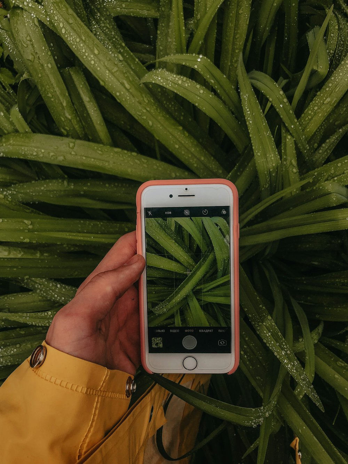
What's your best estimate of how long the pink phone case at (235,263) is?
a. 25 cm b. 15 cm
b
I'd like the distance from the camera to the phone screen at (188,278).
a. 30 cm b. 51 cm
a
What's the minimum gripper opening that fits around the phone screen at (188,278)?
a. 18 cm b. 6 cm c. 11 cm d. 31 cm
b
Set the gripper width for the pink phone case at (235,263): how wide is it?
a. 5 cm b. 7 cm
b
